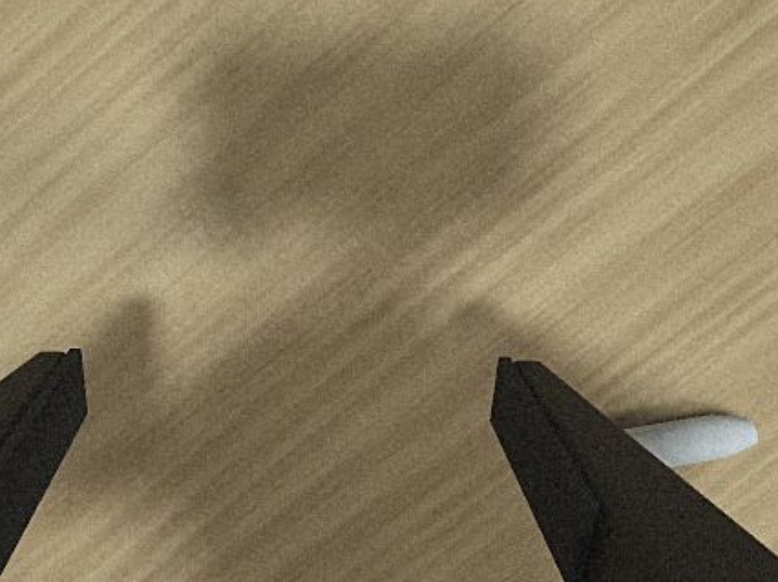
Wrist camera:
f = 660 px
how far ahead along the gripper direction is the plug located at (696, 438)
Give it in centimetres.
Projected onto the approach axis, the distance from the fingertips to the plug located at (696, 438) comes to 3 centimetres.

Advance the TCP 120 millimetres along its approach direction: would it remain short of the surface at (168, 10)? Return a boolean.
false

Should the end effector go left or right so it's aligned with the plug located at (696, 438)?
With respect to the fingers, the plug located at (696, 438) is located on the right.

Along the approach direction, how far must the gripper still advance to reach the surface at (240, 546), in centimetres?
Along the tool axis, the surface at (240, 546) sits beyond the tool tip by 3 centimetres.

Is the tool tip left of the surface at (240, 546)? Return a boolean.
false

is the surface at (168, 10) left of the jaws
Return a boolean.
true

